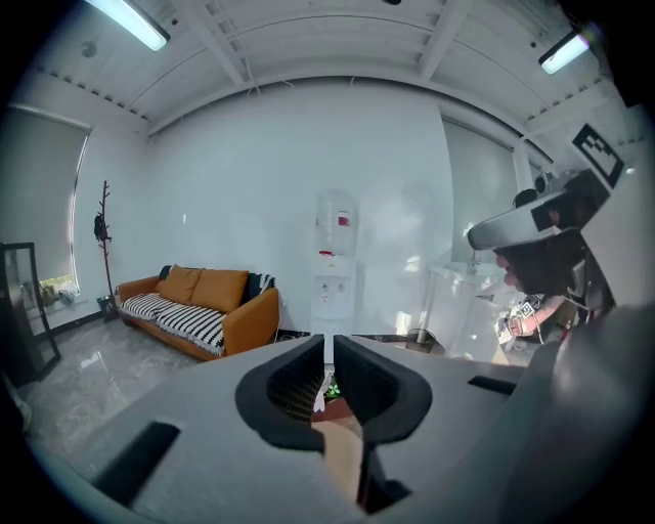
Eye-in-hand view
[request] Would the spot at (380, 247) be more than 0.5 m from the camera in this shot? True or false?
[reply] true
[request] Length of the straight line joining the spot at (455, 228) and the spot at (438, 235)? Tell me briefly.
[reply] Estimated: 0.26 m.
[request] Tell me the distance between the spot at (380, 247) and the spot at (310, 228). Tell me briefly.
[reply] Roughly 0.62 m.
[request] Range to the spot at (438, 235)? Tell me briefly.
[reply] Approximately 1.24 m.
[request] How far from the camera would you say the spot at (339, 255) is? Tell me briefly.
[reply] I'd estimate 1.09 m.
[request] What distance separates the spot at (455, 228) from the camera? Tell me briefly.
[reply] The depth is 1.25 m.
